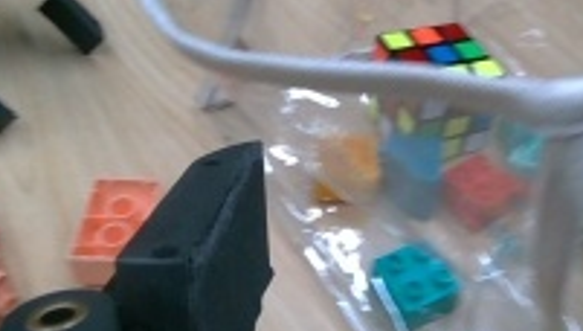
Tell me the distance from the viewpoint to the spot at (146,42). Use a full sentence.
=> The spot at (146,42) sits 432 millimeters from the camera.
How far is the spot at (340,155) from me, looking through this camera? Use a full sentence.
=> The z-distance from the camera to the spot at (340,155) is 355 millimeters.
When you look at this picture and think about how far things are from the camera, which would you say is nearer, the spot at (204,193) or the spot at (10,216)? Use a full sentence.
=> Looking at the spot at (204,193) and the spot at (10,216), what sits nearer the lens is the spot at (204,193).
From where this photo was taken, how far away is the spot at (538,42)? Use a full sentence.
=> The camera sees the spot at (538,42) at a depth of 448 millimeters.
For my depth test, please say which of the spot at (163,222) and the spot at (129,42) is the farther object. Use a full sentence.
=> Looking at the spot at (163,222) and the spot at (129,42), the one further back is the spot at (129,42).
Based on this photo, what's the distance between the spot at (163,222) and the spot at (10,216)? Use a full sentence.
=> The estimated distance from the spot at (10,216) to the spot at (163,222) is 281 millimeters.
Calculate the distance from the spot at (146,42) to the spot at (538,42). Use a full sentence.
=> The vector from the spot at (146,42) to the spot at (538,42) has a length of 278 millimeters.
